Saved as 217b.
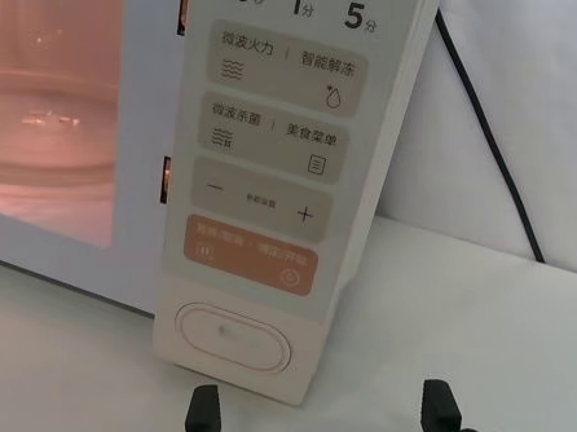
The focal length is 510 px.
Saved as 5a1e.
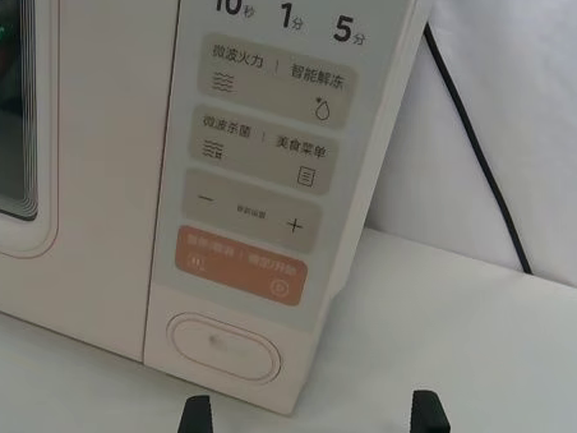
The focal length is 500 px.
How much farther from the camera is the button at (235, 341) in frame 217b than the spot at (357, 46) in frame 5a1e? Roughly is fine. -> 6 centimeters
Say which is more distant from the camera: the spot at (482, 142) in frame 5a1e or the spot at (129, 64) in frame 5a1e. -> the spot at (482, 142) in frame 5a1e
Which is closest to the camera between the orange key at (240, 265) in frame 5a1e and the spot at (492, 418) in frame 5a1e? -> the orange key at (240, 265) in frame 5a1e
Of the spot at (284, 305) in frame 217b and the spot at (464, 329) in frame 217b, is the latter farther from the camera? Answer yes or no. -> yes
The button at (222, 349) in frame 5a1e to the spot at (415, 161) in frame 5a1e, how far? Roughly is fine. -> 32 centimeters
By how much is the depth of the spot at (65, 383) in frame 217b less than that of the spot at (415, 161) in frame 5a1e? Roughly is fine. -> 24 centimeters
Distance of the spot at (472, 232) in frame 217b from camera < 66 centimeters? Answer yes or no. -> yes
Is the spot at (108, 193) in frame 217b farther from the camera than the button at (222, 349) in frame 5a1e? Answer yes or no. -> yes
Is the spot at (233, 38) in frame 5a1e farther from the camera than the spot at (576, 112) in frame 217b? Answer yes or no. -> no
